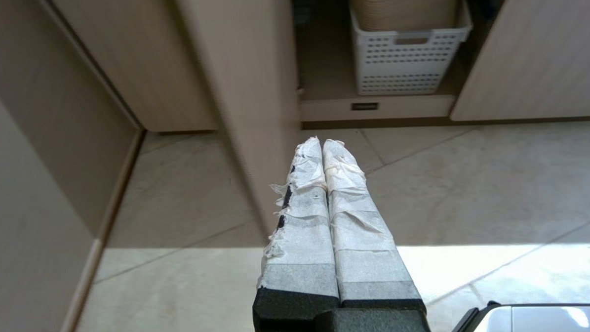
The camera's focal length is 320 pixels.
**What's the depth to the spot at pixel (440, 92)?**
Approx. 87.2 centimetres.

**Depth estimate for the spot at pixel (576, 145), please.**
Approx. 84.7 centimetres.

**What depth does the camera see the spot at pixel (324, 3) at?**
Approx. 117.0 centimetres.

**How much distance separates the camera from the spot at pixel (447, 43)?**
Approx. 74.4 centimetres.

